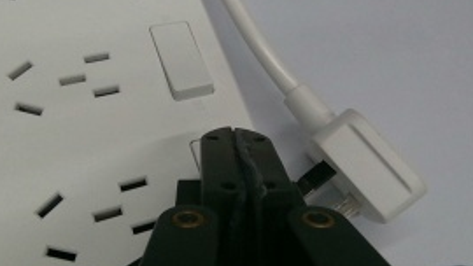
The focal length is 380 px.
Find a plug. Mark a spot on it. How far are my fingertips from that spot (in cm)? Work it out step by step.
Where the fingertips would meet: pixel (240, 166), depth ≈ 11.2 cm
Plug: pixel (375, 179), depth ≈ 11.5 cm
Ahead = object depth − fingertip depth = 11.5 − 11.2 = 0.3 cm
Right of the fingertips ≈ 4.1 cm
Down from the fingertips ≈ 0.4 cm
Total distance = √(ahead² + right² + down²) = √(0.3² + 4.1² + 0.4²) = 4.1 cm
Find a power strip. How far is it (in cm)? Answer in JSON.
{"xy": [91, 76], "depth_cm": 12.0}
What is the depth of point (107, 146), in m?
0.113
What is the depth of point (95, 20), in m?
0.128
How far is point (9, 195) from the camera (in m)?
0.104
